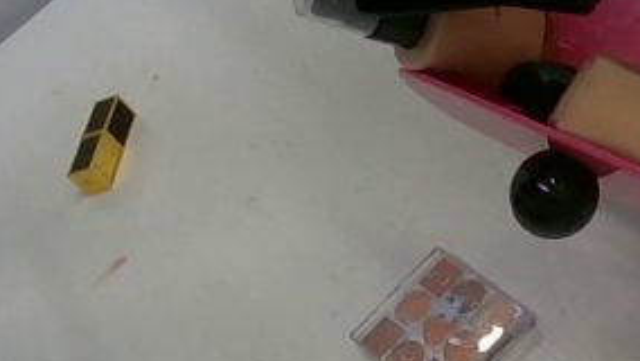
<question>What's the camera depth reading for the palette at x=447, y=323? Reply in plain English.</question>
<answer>From the viewpoint of this photo, the palette at x=447, y=323 is 0.430 meters away.</answer>
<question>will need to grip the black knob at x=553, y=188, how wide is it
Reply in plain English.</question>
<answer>The breadth of the black knob at x=553, y=188 is about 0.028 meters.</answer>
